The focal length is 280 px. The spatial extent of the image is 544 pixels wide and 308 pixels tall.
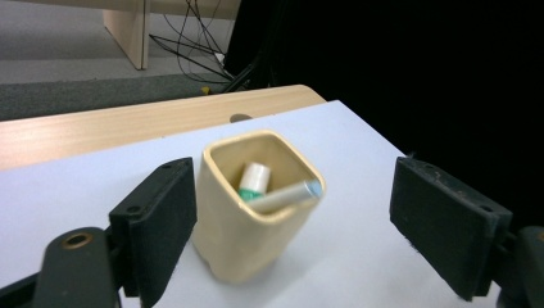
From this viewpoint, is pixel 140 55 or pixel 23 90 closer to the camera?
pixel 23 90

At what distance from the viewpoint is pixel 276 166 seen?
0.871ft

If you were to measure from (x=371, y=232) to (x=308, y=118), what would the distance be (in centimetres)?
23.8

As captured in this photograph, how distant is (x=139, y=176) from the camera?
1.020 feet

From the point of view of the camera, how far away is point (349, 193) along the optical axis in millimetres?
407

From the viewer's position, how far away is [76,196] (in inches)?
10.64

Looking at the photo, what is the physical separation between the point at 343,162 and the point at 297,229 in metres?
0.240

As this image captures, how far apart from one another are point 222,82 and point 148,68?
1.479ft

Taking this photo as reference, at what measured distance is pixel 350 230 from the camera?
1.167 ft

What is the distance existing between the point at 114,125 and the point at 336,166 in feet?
1.081

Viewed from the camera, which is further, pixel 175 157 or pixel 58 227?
pixel 175 157

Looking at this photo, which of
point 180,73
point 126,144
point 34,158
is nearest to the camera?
point 34,158

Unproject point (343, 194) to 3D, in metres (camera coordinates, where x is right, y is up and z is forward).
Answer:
(0.102, -0.058, 0.400)

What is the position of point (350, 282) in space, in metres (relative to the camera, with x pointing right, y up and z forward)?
(0.086, -0.140, 0.301)

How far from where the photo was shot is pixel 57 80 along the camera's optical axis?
1347 mm

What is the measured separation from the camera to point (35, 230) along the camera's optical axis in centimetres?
23.8

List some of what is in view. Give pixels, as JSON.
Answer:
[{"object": "green band", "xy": [250, 195]}]

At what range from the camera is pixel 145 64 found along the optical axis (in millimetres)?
1622
